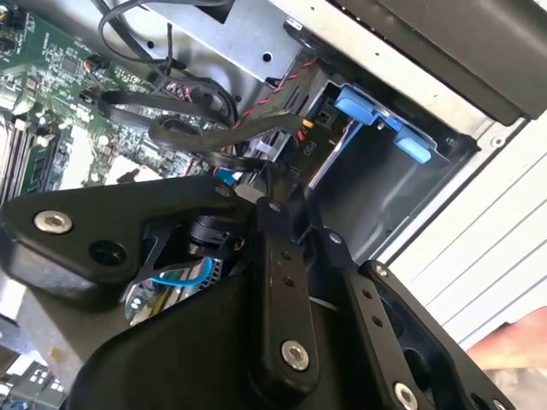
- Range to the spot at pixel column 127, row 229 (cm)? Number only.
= 7.9
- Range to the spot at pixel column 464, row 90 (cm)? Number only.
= 12.6
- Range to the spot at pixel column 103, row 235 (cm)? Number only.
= 7.4
